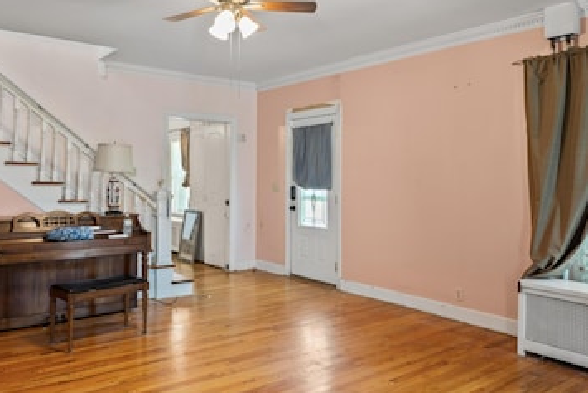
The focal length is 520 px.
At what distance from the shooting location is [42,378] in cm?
348

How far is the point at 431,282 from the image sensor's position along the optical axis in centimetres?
509

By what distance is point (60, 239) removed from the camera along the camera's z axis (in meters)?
4.38

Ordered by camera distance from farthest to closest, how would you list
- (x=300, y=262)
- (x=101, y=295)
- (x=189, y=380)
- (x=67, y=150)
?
1. (x=300, y=262)
2. (x=67, y=150)
3. (x=101, y=295)
4. (x=189, y=380)

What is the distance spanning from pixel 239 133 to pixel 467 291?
152 inches

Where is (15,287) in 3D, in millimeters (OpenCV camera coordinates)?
(-2376, 772, 4570)

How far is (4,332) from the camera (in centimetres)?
448

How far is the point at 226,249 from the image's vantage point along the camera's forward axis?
7329 millimetres

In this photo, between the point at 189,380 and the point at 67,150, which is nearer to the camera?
the point at 189,380

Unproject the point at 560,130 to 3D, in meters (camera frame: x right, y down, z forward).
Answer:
(2.06, -0.51, 3.94)

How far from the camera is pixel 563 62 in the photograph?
12.8ft

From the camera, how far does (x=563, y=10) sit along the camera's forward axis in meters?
3.87

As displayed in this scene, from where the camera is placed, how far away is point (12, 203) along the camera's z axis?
4795 mm

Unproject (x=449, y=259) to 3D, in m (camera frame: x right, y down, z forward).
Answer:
(1.48, 0.59, 4.92)

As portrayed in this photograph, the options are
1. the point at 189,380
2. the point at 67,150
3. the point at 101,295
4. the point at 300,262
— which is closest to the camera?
the point at 189,380

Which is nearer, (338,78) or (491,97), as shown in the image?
(491,97)

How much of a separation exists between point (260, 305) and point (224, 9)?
3087 mm

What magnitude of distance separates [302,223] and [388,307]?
183cm

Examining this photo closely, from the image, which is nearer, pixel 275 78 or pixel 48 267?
pixel 48 267

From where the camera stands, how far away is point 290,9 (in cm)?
322

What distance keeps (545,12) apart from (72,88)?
4.75 meters

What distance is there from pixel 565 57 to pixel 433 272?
2.27 meters

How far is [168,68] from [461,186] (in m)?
3.81
